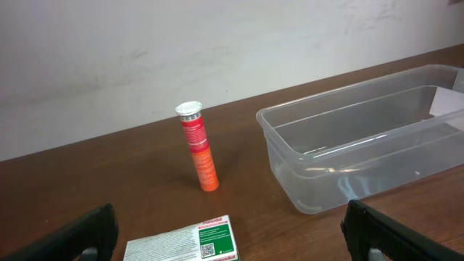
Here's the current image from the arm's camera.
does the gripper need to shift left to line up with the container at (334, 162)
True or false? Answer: false
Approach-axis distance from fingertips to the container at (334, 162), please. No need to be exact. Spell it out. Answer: five inches
